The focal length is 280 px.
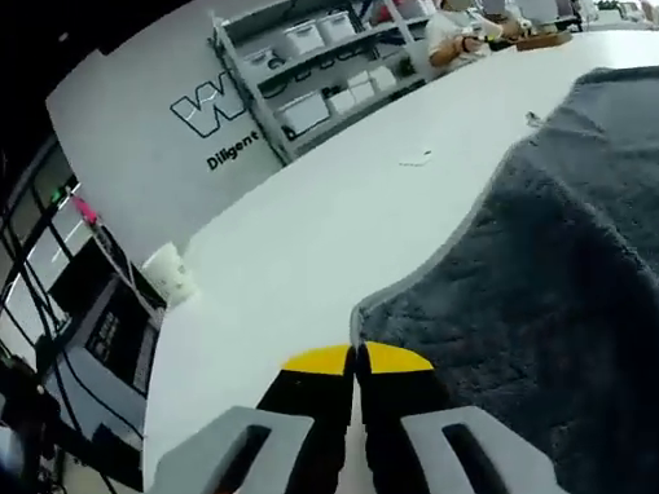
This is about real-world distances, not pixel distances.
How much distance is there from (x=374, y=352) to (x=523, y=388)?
7.5 cm

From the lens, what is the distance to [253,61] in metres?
1.688

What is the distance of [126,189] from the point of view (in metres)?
1.912

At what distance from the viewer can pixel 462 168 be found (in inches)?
10.82

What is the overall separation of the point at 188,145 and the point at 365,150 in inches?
85.44

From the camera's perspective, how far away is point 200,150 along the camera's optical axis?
2.158 metres

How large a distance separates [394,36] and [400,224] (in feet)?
10.531

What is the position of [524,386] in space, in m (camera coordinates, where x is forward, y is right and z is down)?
(0.089, 0.086, 0.067)

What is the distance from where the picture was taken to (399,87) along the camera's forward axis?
208.6 centimetres

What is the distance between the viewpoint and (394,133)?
540 millimetres

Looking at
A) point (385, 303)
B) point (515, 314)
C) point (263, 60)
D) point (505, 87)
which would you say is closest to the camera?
point (515, 314)

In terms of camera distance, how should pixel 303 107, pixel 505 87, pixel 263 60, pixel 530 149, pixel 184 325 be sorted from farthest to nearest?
1. pixel 303 107
2. pixel 263 60
3. pixel 505 87
4. pixel 184 325
5. pixel 530 149

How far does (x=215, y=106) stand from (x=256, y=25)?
2.710 feet

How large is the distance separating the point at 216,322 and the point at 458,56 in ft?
5.389

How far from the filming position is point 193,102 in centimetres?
199.7

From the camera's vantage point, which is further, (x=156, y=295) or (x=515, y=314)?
(x=156, y=295)

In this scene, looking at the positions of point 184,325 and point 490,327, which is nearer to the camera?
point 490,327

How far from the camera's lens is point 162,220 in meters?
2.153

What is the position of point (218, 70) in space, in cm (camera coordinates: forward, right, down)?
(198.1, -106.6, -157.6)

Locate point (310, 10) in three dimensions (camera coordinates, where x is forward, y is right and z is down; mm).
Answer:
(1959, -255, -2310)

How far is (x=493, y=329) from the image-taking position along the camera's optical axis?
0.120 m

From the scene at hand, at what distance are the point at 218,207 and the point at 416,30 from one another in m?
2.846

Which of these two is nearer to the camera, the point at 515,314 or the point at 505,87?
the point at 515,314
